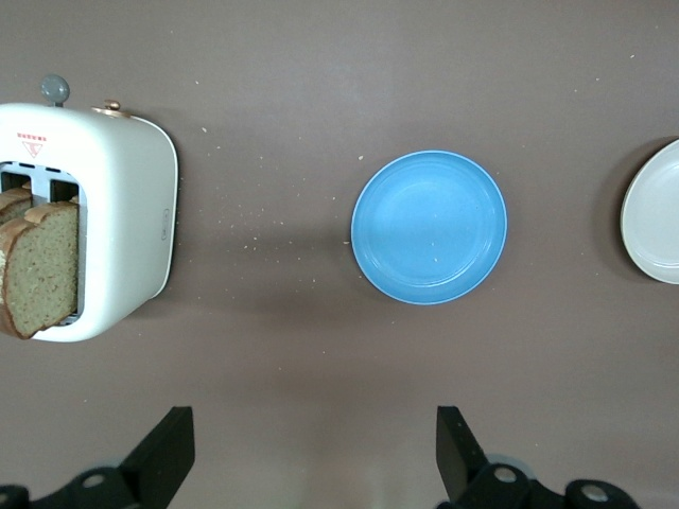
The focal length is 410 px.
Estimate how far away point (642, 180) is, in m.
0.518
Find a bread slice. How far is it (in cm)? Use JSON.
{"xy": [38, 243], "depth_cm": 33.9}
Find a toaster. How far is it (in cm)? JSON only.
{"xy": [104, 156], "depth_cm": 36.5}
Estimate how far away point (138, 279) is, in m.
0.432
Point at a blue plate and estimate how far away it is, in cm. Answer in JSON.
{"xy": [430, 214], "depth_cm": 53.4}
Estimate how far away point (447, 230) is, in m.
0.539
